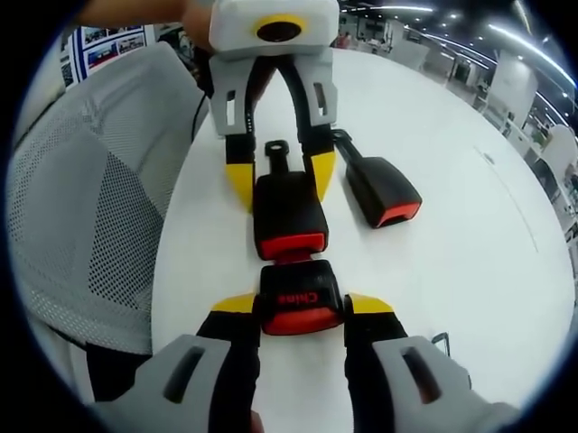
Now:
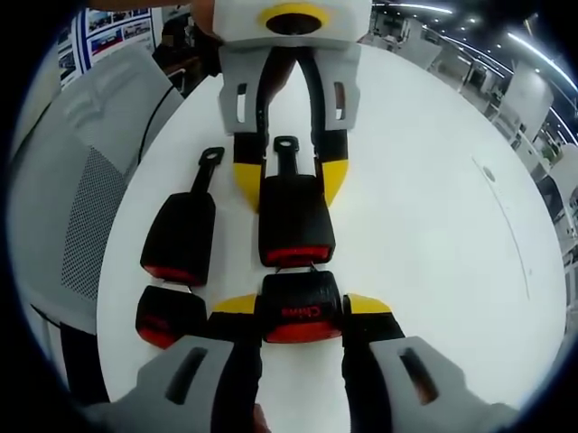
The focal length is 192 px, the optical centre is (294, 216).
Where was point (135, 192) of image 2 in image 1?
[191, 184]
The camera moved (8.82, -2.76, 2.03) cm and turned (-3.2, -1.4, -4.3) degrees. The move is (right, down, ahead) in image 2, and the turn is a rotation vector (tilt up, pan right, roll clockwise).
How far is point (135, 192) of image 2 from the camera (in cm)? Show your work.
In image 1: (191, 184)
Lens distortion: too large to triangulate
Depth ≈ 17.7 cm
